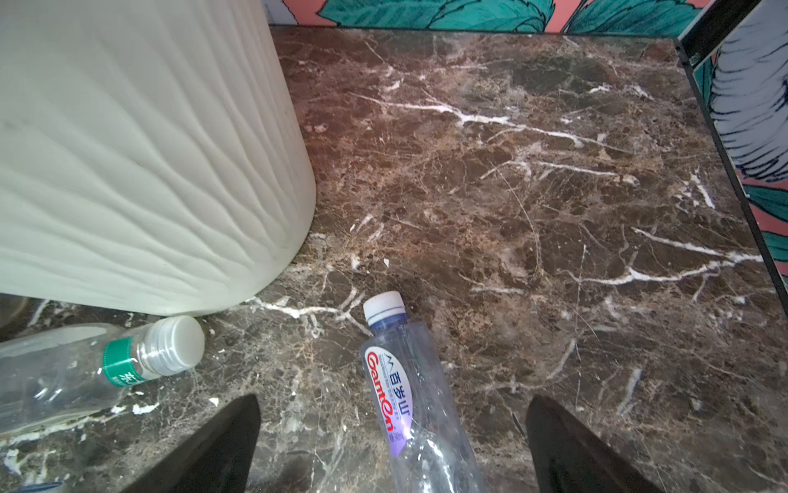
The in-plane displacement between the gripper axis and the purple-labelled bottle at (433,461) amounts to 2.8 centimetres right and 9.3 centimetres down.
The depth of the round cream-white ribbed plastic bin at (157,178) is 12.0 centimetres.
Aiming the tool tip at the round cream-white ribbed plastic bin without moving forward requires 10.0 centimetres left and 6.1 centimetres up.
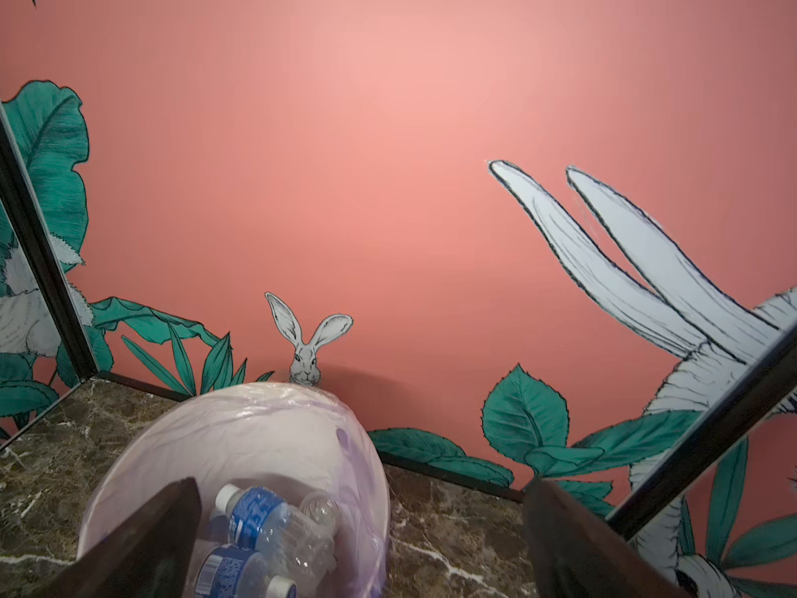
The depth of the round cream-white ribbed plastic bin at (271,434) is 45.1 centimetres.
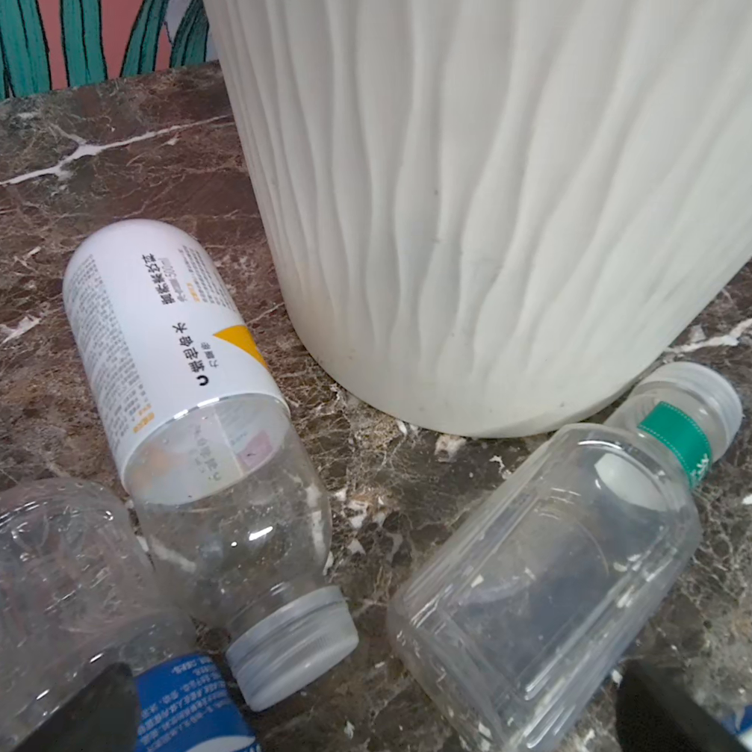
The depth of the white-labelled bottle at (215,467) is 17.0 centimetres.
